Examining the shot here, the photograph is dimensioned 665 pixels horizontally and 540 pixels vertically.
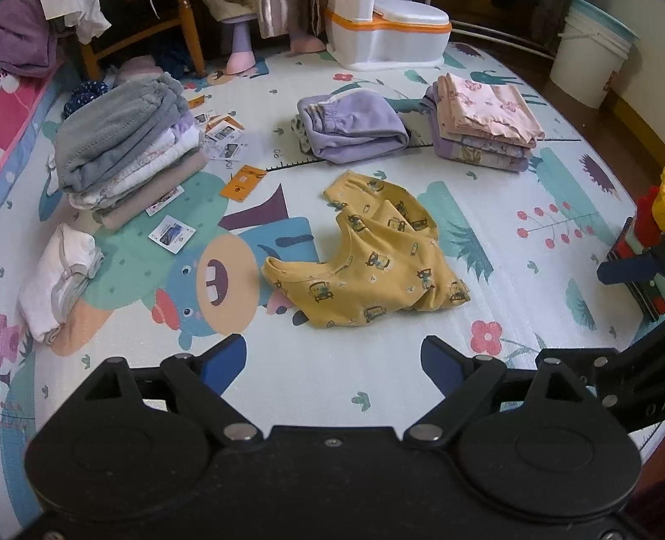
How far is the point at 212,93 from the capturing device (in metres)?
0.739

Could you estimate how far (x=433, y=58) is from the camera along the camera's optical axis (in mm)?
809

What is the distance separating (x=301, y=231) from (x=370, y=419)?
11.72 inches

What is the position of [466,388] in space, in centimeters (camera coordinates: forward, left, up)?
(7.6, -3.7, -3.3)

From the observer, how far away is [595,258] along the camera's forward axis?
0.471 m

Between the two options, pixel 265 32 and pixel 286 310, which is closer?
pixel 286 310

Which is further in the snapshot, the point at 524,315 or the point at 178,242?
the point at 178,242

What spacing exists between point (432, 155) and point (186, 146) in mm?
475

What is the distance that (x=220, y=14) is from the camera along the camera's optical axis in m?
0.668

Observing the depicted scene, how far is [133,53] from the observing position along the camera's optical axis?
82.3 cm

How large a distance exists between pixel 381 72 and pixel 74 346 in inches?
39.34

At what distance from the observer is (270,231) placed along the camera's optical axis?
493 mm

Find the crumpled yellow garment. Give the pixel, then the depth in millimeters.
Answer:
(370, 265), 401 millimeters

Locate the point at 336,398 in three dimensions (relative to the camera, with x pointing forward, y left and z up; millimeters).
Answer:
(369, -4, -161)

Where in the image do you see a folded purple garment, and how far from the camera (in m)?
[353, 126], 0.536 m

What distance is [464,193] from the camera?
0.538 m

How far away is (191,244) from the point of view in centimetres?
48.4

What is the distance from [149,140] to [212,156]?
18.2cm
